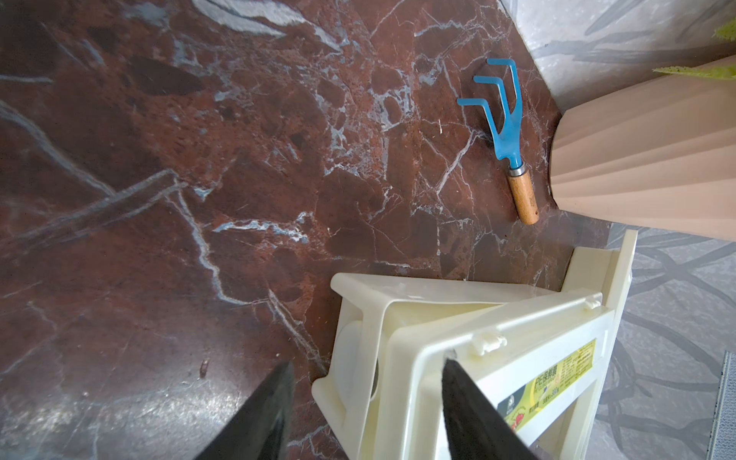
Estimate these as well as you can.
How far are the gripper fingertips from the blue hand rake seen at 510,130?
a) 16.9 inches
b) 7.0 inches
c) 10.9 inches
c)
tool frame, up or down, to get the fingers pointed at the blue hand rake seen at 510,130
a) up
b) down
a)
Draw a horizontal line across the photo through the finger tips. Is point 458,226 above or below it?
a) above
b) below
a)
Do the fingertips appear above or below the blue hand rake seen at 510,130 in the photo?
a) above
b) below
b)
